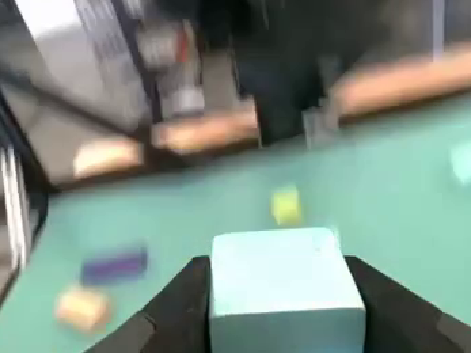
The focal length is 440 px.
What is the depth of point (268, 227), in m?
0.49
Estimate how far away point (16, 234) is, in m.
0.57
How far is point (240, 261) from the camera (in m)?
0.10
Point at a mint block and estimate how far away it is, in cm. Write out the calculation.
Position in the image: (285, 314)
Opposite edges: (211, 325), (365, 325)
Apparent size = 365 - 211 = 154 px
True size ≈ 2.9 cm
Depth = focal length · true size / apparent size = 440 · 2.9 / 154 = 8.3 cm
